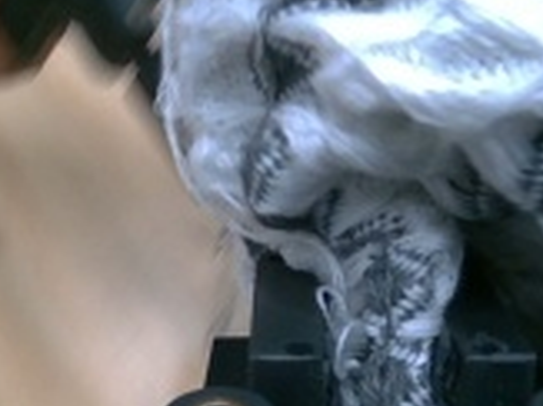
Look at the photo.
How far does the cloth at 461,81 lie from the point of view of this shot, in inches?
3.0 inches.

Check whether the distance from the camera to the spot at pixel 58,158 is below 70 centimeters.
Yes.

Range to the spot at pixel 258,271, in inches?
3.7 inches.

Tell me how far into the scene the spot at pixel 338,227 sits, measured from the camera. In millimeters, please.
87 millimeters.

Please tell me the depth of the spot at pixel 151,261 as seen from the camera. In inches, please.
10.8 inches.

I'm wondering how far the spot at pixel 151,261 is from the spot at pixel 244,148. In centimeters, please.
18.9 centimeters.

